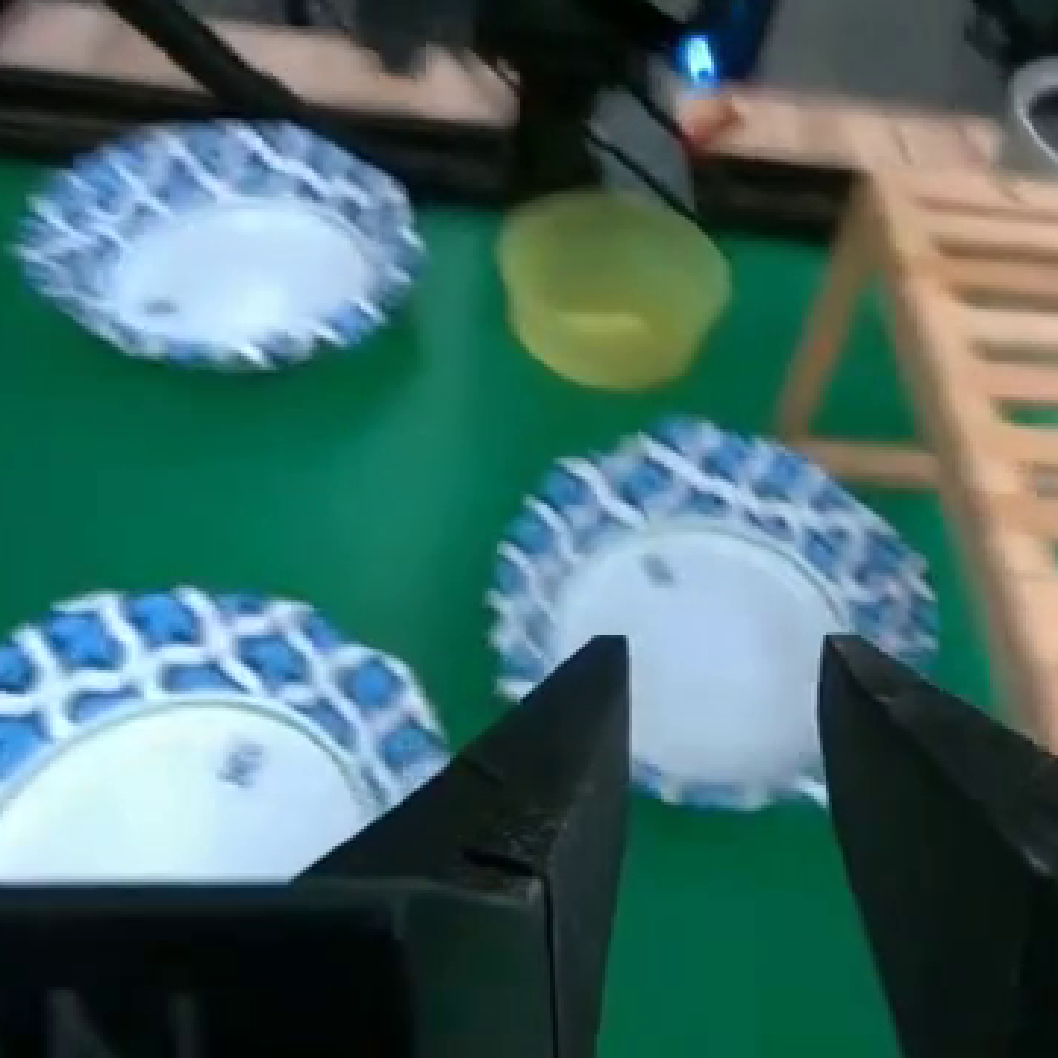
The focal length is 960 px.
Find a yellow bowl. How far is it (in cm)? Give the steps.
Pixel: (618, 280)
Edge pixels: (506, 290), (730, 290)
Span in the image = 730 − 506 = 224 px
Physical span ≈ 12.0 cm
Depth = focal length × physical span ÷ span in the image = 960 × 12.0 ÷ 224 = 51.4 cm
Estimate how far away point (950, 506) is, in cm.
28.2
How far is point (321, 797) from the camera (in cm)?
34.6
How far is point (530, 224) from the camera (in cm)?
52.7
